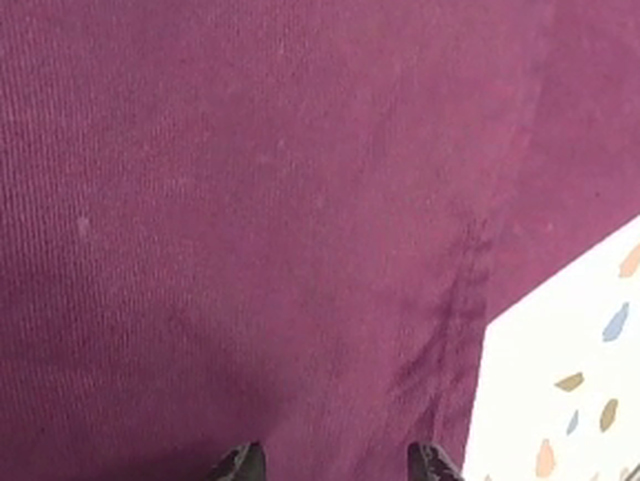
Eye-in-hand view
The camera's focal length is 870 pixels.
- Under 10 cm from the camera, point (444, 60)? True or false?
- False.
- Which is further into the scene, point (207, 216) or point (530, 351)? Answer in a sentence.
- I'd go with point (530, 351).
- Looking at this photo, would you say point (118, 400) is nearer to the camera than point (322, 264)? True or false?
- True.
- What is the distance between the camera and point (401, 213) in centimeters? Tell me briefly.
- Around 16.6 cm.
- Depth estimate for point (357, 32), please. Report lengths in centimeters. Tell me briefly.
- About 14.6 cm.
- Find the distance between point (118, 400) and point (401, 213). Report lengths in centimeters. Tell me briefly.
- Close to 6.5 cm.
